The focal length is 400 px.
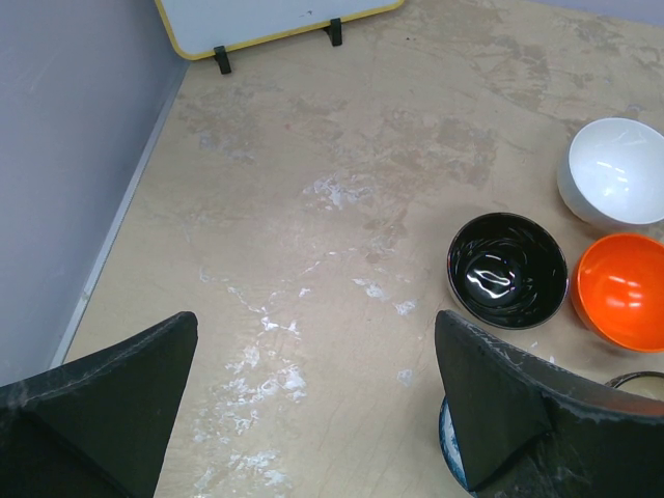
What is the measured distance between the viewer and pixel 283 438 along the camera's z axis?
0.38 metres

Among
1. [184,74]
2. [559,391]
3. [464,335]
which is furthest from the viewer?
[184,74]

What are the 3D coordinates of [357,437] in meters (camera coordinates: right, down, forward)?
(0.019, 0.175, 0.382)

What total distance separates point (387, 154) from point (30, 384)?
16.97 inches

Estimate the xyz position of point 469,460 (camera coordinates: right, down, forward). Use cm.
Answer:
(3.7, 5.8, 11.1)

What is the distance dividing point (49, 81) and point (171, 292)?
224 mm

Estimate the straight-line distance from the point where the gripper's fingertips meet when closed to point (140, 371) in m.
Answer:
0.06

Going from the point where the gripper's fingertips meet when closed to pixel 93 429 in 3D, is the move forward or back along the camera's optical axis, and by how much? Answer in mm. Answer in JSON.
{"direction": "back", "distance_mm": 63}

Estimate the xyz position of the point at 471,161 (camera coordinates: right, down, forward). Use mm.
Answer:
(157, -106, 470)

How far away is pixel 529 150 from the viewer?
18.69 inches

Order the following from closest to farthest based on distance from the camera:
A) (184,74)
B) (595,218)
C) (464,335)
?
(464,335) < (595,218) < (184,74)

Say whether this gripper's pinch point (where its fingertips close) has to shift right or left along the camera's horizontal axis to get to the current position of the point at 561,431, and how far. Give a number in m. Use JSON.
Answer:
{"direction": "right", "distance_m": 0.045}

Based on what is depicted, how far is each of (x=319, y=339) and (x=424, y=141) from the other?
26.0 centimetres

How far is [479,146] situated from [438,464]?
347mm

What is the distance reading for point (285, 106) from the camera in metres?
0.49

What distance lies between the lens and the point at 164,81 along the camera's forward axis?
518 mm

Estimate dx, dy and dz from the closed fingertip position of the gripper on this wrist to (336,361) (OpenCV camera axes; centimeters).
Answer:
(0.8, 8.4, 25.3)

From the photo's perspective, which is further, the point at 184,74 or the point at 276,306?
the point at 184,74

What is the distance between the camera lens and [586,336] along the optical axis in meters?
0.41

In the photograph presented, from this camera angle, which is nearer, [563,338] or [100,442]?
[100,442]

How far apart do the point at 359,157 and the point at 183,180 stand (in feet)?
0.67

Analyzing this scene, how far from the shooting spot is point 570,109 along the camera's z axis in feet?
1.62

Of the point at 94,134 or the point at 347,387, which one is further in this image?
the point at 94,134

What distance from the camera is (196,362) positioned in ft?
1.31

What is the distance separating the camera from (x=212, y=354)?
403 millimetres

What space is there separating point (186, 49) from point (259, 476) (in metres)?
0.47

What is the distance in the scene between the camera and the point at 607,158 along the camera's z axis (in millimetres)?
432
